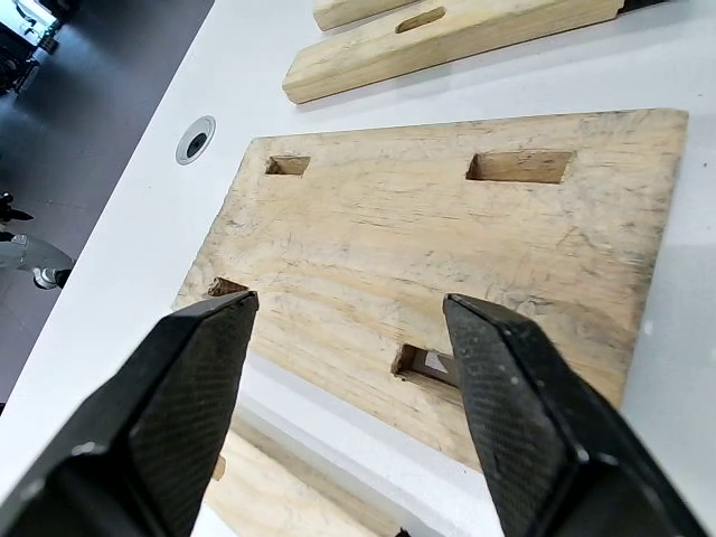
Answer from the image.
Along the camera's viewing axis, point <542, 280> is 11.5 cm out.
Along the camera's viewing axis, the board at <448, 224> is 14.1 cm out.
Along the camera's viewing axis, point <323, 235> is 17.7 cm out.
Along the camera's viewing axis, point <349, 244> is 16.5 cm out.
